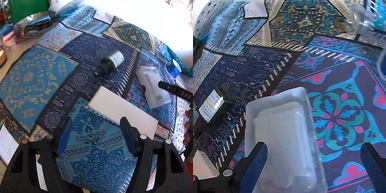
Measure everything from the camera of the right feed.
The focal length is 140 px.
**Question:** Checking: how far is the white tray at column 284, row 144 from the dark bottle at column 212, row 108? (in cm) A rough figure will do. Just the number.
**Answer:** 12

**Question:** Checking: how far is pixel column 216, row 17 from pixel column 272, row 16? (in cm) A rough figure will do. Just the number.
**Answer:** 17

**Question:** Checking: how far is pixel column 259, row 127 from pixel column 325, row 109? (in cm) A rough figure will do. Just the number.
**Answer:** 8

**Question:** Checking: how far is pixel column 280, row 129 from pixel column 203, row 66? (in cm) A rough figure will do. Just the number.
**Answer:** 32

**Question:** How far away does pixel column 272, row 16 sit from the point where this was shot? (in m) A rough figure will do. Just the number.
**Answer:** 0.30

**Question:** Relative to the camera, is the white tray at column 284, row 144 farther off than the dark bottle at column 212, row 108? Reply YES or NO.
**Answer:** NO

